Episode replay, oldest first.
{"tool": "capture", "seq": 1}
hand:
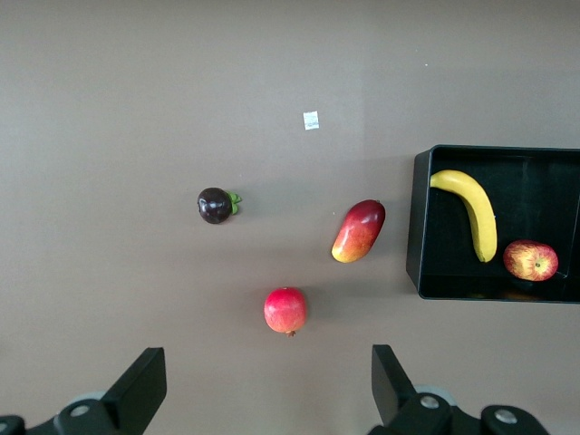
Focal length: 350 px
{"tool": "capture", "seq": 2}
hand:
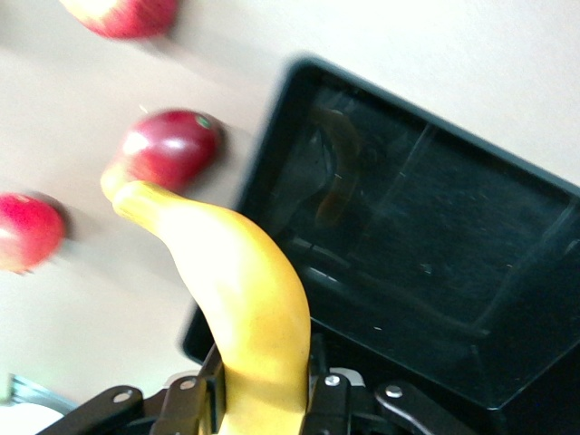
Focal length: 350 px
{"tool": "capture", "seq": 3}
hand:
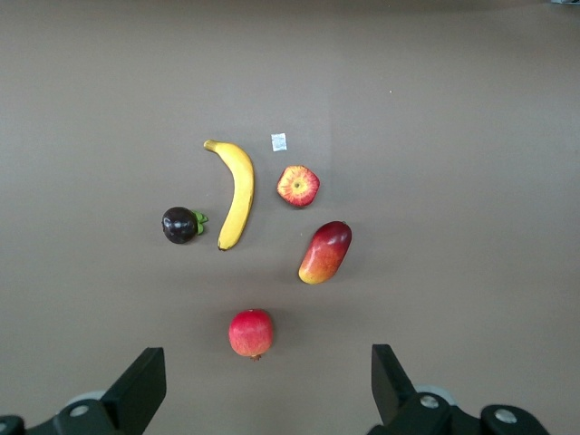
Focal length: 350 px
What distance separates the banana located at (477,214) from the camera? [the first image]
59.9 centimeters
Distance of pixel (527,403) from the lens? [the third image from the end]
68.9 centimeters
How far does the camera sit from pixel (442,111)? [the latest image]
62.5 centimeters
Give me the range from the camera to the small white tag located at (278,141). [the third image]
62.1 centimeters
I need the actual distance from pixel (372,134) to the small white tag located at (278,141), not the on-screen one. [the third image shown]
16.8 centimeters
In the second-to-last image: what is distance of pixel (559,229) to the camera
27.3 centimeters
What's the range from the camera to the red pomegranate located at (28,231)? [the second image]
34.1 centimeters
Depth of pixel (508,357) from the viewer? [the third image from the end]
67.6 centimeters
